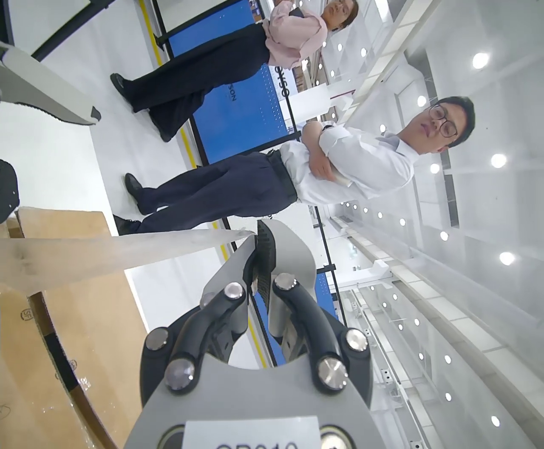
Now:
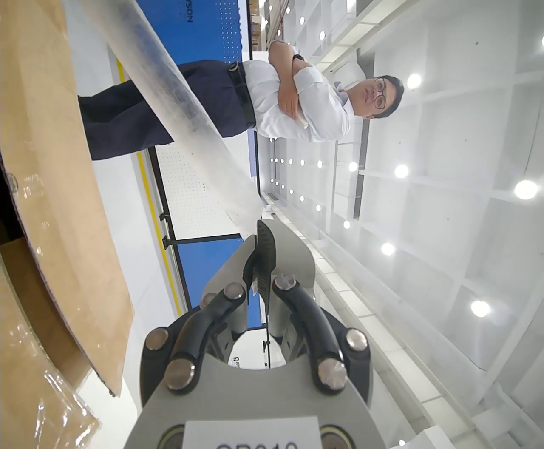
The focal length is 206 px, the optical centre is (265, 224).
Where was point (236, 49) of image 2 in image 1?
[275, 106]
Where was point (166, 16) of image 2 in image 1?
[215, 100]
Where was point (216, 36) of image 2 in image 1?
[256, 102]
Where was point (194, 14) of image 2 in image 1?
[235, 90]
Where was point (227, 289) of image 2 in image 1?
on the gripper
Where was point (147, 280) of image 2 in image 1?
hidden
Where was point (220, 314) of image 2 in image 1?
on the gripper
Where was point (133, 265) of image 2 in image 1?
hidden
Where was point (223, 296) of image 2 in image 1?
on the gripper
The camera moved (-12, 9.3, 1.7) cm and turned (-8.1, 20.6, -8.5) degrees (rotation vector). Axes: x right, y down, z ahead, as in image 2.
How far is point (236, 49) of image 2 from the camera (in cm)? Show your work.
Match in image 1: (275, 106)
Lens distortion: too large to triangulate
Depth by eye ≈ 150.1 cm
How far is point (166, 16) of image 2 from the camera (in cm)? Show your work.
Match in image 1: (215, 100)
Lens distortion: too large to triangulate
Depth by eye ≈ 136.4 cm
